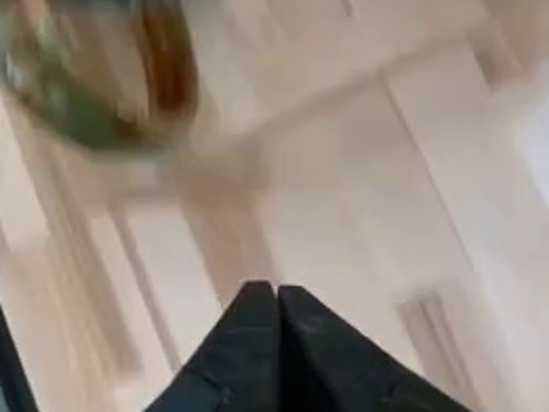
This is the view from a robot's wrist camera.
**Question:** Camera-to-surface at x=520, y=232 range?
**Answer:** 0.349 m

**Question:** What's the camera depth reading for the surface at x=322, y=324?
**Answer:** 0.090 m

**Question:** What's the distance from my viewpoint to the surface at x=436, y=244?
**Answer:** 0.359 m

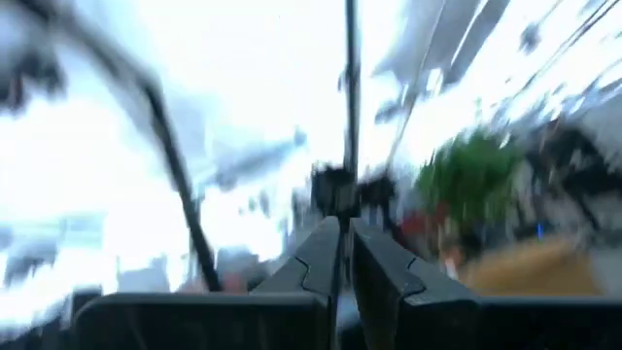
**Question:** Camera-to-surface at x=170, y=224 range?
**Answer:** 2.587 m

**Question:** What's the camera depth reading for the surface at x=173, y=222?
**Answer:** 2.592 m

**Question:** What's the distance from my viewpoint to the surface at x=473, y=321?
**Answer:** 0.043 m

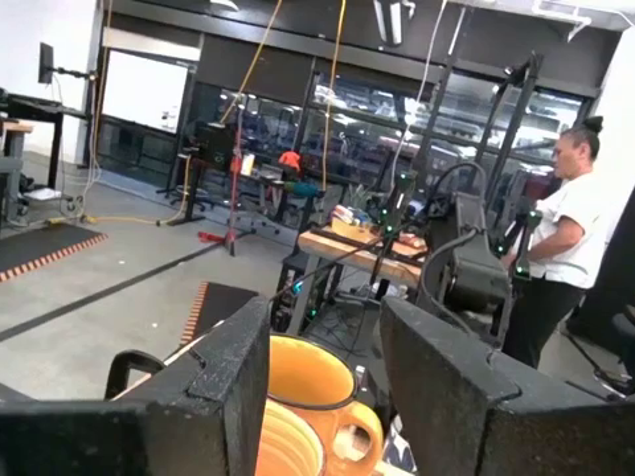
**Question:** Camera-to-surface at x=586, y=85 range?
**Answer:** 4.438 m

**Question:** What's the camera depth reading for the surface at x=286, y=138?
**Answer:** 4.876 m

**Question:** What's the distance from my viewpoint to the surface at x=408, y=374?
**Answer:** 0.088 m

